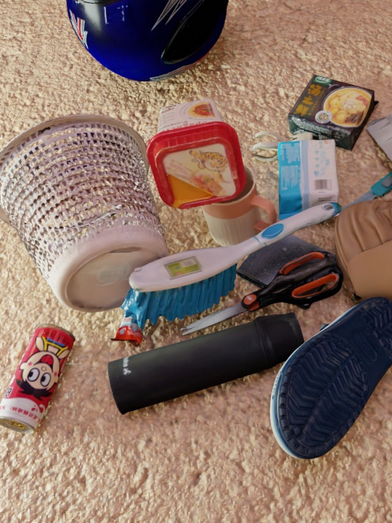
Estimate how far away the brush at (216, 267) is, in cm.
89.1
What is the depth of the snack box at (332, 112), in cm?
110.2
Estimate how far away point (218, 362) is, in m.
0.821
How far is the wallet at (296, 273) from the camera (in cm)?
94.7
